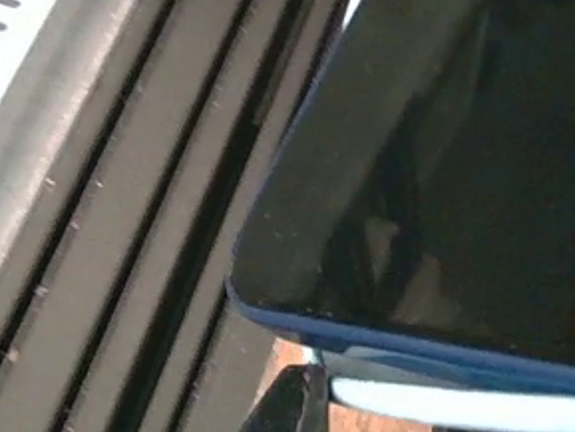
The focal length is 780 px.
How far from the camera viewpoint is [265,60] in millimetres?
319

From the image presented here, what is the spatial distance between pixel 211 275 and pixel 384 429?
0.085 meters

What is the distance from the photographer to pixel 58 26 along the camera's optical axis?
1.054 feet

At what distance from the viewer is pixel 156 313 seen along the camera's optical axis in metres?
0.296

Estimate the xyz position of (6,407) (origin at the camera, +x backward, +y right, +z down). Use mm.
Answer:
(-287, -96, 65)

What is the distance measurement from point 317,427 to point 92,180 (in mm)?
241

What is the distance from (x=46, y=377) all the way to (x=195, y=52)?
0.442 ft

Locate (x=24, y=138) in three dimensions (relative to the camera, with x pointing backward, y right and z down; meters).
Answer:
(-0.309, -0.100, -0.031)

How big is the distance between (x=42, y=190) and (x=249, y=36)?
0.101 metres

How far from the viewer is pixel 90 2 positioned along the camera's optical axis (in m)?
0.324

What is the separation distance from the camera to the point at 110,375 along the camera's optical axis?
290mm

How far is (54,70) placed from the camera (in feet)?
1.038

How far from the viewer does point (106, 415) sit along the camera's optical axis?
287 millimetres

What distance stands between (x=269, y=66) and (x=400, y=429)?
0.492 feet

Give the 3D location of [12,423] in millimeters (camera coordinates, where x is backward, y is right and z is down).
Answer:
(-286, -93, 70)

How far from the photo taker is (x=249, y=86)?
315 mm

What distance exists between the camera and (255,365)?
0.959 feet
